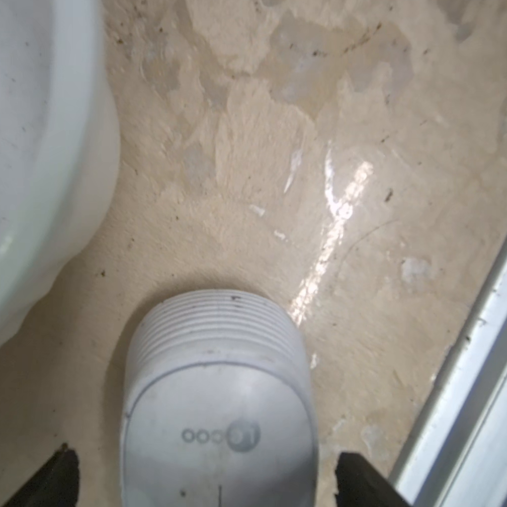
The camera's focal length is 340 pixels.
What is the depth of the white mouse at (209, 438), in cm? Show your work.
True span ≈ 4.9 cm
Edge pixels: (120, 438), (317, 438)
Span in pixels = 317 − 120 = 197 px
Depth = focal length × true span ÷ span in pixels = 340 × 4.9 ÷ 197 = 8.5 cm
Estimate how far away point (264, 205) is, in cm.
10.9
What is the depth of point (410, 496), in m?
0.120
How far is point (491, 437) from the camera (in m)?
0.118
